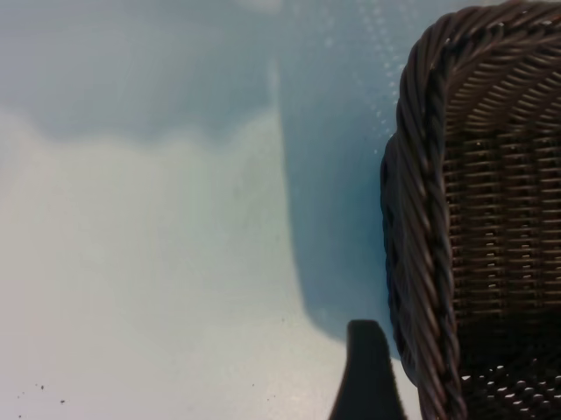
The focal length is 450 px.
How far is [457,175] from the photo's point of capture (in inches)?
13.38

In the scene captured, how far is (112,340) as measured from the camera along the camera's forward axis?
30.2 cm

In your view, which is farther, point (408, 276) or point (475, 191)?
point (475, 191)

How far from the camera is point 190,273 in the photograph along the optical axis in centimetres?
31.4

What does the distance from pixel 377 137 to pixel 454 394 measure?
188 millimetres

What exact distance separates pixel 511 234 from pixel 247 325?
0.21 meters

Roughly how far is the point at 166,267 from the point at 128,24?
0.17 meters

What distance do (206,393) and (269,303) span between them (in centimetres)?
7.5

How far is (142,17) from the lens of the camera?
30.8 centimetres

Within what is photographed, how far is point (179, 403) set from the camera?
0.31 m

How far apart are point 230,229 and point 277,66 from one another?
122 millimetres

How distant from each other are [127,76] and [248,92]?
82 mm

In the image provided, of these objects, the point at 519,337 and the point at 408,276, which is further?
the point at 519,337

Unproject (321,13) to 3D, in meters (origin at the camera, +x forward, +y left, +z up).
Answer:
(0.337, -0.026, 0.137)

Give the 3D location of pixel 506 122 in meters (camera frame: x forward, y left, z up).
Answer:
(0.336, -0.162, 0.056)

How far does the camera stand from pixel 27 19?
0.29 meters

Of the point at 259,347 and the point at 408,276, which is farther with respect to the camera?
the point at 259,347

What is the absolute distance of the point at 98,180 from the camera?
30.1cm

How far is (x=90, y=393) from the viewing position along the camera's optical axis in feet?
0.98

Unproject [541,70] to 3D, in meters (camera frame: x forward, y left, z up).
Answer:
(0.300, -0.168, 0.084)

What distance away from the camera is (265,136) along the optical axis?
0.33 m
